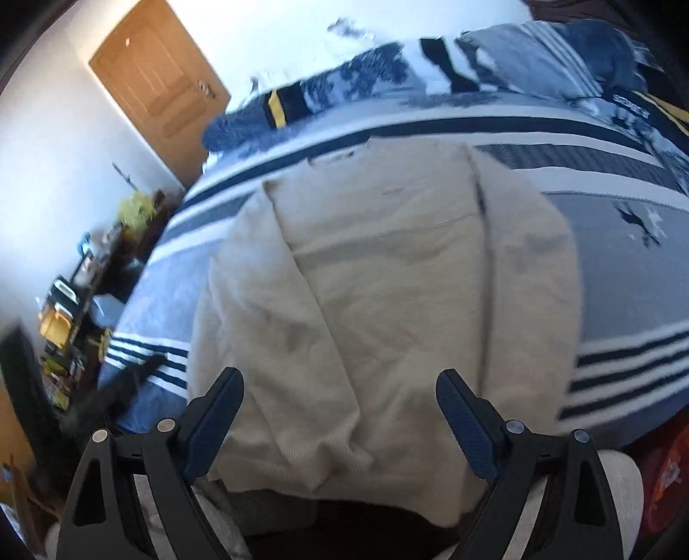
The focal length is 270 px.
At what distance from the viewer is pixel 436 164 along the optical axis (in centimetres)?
37.6

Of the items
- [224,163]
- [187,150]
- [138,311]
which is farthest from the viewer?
[187,150]

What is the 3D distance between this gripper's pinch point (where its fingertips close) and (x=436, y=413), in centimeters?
12.6

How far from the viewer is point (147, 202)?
1288 millimetres

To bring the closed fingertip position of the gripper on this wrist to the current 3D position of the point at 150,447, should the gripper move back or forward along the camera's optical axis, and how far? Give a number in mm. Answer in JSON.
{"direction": "back", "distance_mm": 75}

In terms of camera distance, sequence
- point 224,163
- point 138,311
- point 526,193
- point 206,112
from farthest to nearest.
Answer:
1. point 206,112
2. point 224,163
3. point 138,311
4. point 526,193

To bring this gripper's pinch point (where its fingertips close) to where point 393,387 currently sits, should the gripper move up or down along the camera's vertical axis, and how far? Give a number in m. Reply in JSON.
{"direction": "down", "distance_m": 0.046}

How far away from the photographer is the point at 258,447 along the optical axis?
245mm

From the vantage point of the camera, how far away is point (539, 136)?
355 mm

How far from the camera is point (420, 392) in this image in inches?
8.36

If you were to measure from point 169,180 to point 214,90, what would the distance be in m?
1.045

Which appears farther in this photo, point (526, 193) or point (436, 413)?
point (526, 193)

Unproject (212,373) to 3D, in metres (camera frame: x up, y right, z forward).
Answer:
(-0.101, -0.169, 0.312)

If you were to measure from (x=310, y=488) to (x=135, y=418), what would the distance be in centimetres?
36.7

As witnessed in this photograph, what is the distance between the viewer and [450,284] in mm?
253

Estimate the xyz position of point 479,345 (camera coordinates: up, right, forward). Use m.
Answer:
(-0.043, 0.124, 0.209)

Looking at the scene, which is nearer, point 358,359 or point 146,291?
point 358,359

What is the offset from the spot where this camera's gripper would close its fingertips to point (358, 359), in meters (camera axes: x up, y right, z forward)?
(-0.027, 0.017, 0.132)

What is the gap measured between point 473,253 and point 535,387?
0.496ft

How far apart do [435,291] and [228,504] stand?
0.375 metres

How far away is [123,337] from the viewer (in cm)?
49.7

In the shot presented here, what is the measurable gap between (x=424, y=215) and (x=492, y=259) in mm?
109

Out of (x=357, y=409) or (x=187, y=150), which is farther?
(x=187, y=150)

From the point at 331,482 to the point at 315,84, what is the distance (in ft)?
3.576

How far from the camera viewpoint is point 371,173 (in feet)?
1.394

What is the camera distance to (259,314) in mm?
334

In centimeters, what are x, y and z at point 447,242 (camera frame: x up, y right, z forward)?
(6.3, 12.2, 28.0)
